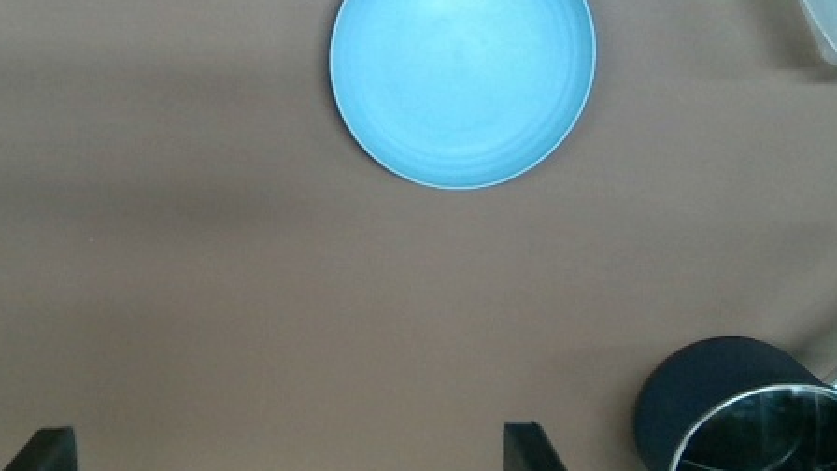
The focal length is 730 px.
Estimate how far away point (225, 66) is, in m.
0.564
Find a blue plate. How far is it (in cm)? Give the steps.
Location: (462, 36)
Edges: (331, 56), (595, 56)
Apparent size = 595 - 331 = 264 px
Physical size: about 20.1 cm
Depth = focal length * physical size / apparent size = 730 * 20.1 / 264 = 55.6 cm
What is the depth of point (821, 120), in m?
0.573
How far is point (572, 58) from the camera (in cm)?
55.5
